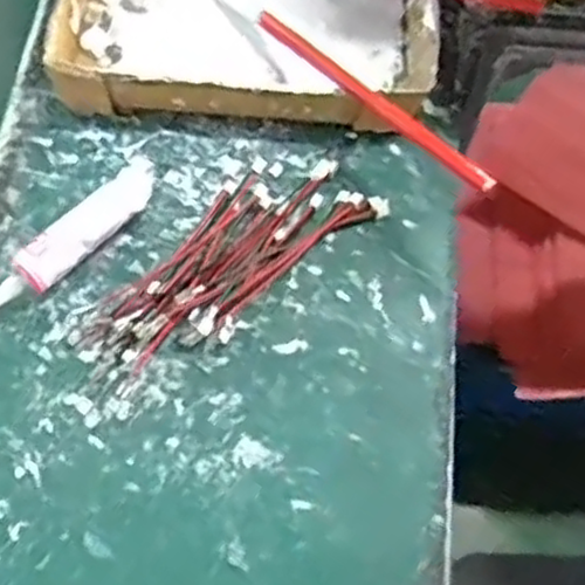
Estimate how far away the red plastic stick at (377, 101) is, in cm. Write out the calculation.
Opposite edges: (259, 16), (491, 188)
Actual size ≈ 16.4 cm
Apparent size = √((491 − 259)² + (188 − 16)²) = 289 px
Focal length ≈ 810 px
Distance from the camera = focal length × actual size ÷ apparent size = 810 × 16.4 ÷ 289 = 46.0 cm
